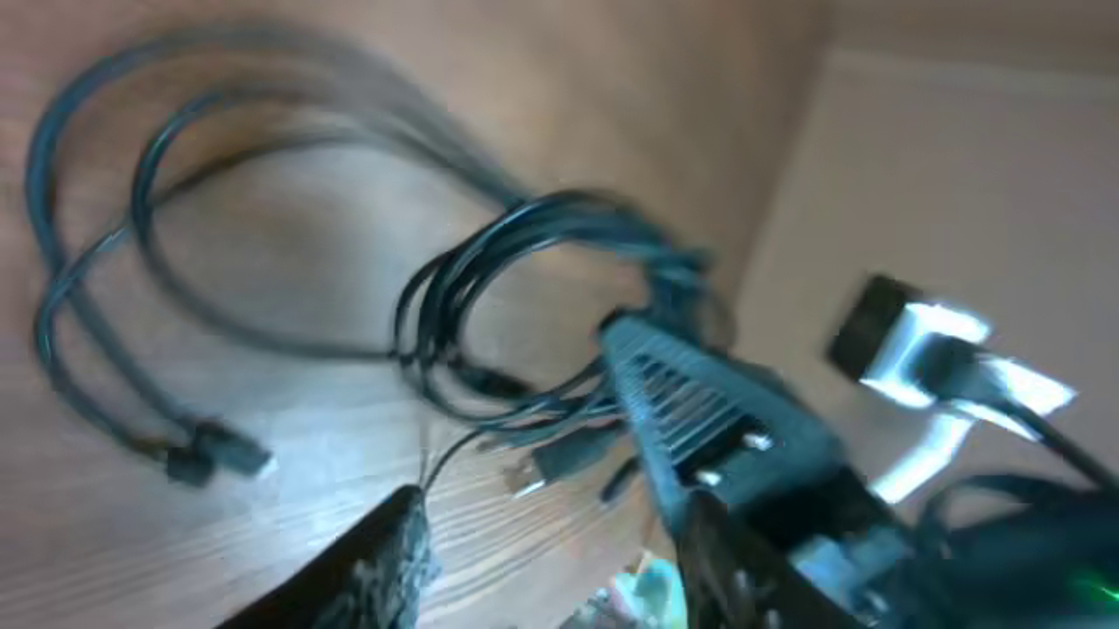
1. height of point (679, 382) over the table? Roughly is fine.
0.14 m
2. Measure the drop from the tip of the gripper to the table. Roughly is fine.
0.15 m
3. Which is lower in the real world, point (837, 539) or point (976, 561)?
point (837, 539)
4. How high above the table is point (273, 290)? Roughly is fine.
0.00 m
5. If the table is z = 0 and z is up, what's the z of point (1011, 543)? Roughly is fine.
0.25 m
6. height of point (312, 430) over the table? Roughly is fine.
0.00 m
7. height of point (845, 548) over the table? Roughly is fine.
0.20 m
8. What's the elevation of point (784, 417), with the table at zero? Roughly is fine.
0.17 m
